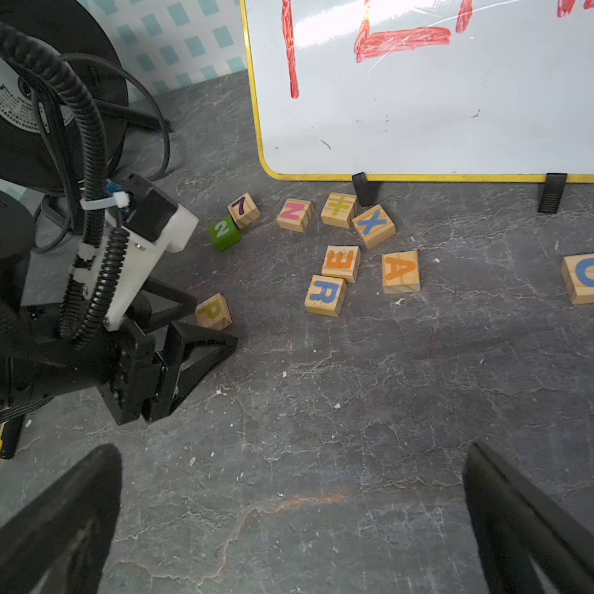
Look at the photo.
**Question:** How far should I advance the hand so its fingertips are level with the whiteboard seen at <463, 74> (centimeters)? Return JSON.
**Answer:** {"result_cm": 25.2}

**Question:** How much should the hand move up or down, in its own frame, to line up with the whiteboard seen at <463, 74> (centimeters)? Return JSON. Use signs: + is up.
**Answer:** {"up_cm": 9.5}

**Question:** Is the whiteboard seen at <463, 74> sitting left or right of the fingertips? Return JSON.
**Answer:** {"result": "right"}

